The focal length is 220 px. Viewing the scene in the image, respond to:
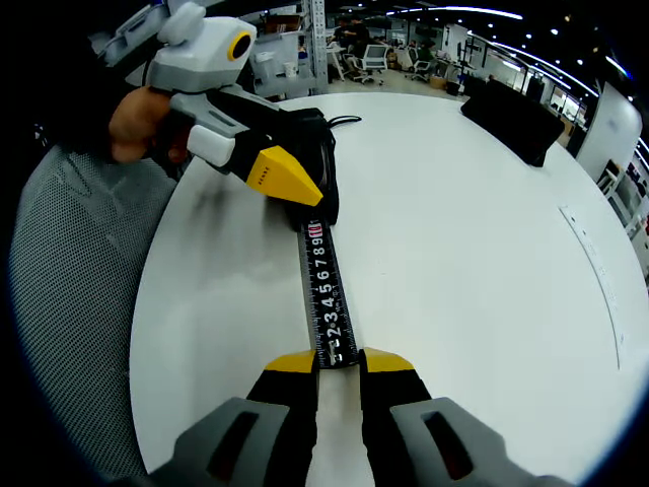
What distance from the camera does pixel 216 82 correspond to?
0.120 m

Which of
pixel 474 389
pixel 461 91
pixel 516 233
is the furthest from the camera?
pixel 461 91

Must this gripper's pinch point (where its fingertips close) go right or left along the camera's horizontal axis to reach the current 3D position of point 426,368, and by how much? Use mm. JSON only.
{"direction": "right", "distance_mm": 56}

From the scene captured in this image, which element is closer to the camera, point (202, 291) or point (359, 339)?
point (359, 339)

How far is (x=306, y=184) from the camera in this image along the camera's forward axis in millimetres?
132

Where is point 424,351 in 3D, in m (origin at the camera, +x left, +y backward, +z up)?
(-0.060, -0.120, -0.067)

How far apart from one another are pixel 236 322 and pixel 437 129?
1.299 feet

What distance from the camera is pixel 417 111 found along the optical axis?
1.156 ft

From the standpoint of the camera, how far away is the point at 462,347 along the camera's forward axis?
0.387 ft

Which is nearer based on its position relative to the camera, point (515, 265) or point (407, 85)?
point (515, 265)

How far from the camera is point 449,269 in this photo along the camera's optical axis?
0.153 metres

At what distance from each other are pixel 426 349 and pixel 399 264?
67 mm

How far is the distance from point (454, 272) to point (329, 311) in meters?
0.104

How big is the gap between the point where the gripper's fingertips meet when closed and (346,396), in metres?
0.032

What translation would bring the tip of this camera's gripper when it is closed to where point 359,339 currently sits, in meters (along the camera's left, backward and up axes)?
(-0.013, -0.003, 0.004)

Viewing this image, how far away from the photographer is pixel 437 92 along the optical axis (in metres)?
2.855

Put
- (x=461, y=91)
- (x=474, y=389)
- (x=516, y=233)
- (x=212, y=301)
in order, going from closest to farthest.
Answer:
(x=474, y=389) → (x=212, y=301) → (x=516, y=233) → (x=461, y=91)

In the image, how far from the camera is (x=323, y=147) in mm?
138

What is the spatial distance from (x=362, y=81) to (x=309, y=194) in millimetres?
4062

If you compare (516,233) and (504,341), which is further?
(516,233)

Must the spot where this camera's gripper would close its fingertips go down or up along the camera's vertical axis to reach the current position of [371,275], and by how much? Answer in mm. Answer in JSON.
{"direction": "up", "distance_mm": 43}

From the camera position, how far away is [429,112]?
13.91 inches

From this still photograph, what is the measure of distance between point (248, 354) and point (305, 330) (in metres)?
0.043

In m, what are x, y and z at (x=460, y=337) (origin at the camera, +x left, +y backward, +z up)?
(-0.089, -0.122, -0.061)

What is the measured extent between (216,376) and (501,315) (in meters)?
0.217

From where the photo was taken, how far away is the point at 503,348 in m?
0.111

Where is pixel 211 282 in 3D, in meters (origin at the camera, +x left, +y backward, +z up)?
(0.100, -0.156, -0.027)
